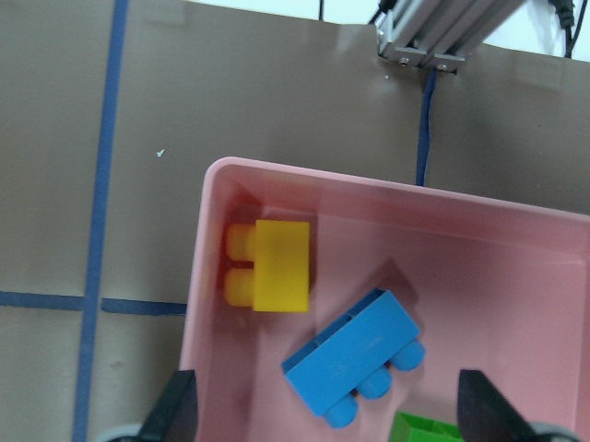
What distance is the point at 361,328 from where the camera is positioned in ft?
0.976

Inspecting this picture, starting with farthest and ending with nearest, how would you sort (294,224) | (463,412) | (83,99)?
(83,99), (294,224), (463,412)

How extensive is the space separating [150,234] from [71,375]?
11.5 centimetres

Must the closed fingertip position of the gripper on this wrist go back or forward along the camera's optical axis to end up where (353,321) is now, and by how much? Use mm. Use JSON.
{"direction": "forward", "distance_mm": 137}

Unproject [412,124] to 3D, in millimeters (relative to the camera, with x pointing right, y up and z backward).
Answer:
(95, 81, -355)

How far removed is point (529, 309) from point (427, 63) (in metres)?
0.219

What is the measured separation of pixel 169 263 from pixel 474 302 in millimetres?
244

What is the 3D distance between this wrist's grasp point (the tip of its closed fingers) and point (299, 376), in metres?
0.139

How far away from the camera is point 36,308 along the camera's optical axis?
308mm

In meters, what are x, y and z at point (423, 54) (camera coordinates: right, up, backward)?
(0.098, 0.131, -0.332)

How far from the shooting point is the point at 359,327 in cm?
29.7

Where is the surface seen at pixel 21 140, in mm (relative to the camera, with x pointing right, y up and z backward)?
(-203, 61, -314)

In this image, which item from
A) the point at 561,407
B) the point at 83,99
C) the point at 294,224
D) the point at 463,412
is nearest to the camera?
the point at 463,412

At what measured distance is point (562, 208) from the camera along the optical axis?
36.7cm

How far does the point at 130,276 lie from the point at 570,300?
35.6 centimetres

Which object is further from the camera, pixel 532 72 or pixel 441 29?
pixel 532 72

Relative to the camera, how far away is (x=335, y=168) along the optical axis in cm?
34.4

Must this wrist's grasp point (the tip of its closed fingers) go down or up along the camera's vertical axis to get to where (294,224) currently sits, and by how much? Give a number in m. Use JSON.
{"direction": "up", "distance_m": 0.056}

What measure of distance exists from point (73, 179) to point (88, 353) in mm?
129

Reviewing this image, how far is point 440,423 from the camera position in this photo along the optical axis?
12.97 inches

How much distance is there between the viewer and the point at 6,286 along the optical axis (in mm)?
306

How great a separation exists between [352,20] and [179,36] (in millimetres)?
142

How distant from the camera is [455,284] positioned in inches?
13.62

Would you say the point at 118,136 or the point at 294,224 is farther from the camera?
the point at 118,136

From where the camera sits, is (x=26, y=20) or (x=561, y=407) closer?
(x=26, y=20)

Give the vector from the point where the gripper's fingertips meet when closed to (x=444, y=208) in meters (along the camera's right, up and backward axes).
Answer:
(0.079, 0.066, -0.106)

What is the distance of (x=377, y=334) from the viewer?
0.298 metres
